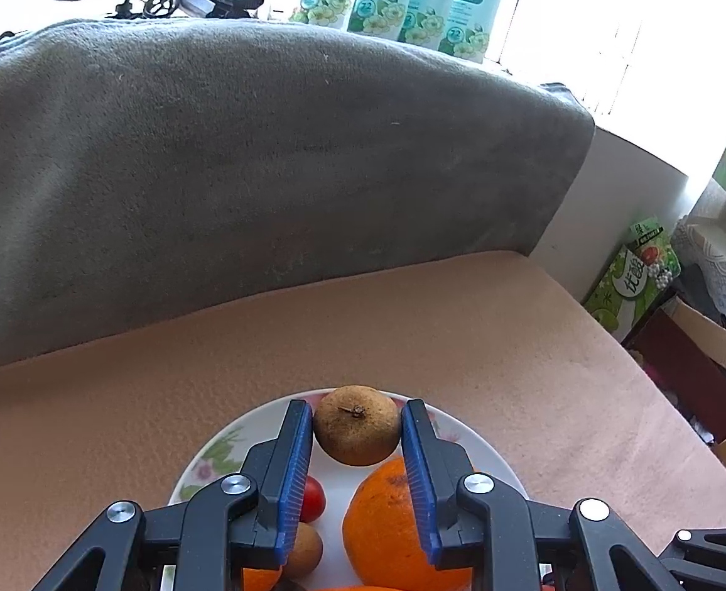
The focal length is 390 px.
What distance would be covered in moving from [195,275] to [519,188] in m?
0.292

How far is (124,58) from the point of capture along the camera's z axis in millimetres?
123

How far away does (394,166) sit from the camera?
0.248 metres

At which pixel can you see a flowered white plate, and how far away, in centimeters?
(214,454), 15.9 centimeters

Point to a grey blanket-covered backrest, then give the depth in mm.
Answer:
[214, 165], 175 mm

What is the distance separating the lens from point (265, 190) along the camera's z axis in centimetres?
20.4

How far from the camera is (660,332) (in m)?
0.591

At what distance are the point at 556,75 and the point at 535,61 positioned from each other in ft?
0.590

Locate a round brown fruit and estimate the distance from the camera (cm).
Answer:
(358, 425), 11.1 cm

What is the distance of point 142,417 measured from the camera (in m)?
0.187

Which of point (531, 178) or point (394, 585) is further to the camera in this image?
point (531, 178)

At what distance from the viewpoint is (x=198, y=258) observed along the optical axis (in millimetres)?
204

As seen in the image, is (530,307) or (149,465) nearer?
(149,465)

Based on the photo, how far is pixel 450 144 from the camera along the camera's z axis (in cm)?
26.0

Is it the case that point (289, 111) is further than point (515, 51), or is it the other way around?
point (515, 51)

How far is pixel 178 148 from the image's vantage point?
0.158m

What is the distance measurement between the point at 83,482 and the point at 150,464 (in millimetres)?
42

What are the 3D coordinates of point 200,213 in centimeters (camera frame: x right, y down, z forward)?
(-8.5, -4.3, 18.7)

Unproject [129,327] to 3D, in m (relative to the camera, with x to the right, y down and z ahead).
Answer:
(-0.143, 0.018, 0.205)

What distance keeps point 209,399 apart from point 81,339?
89 millimetres
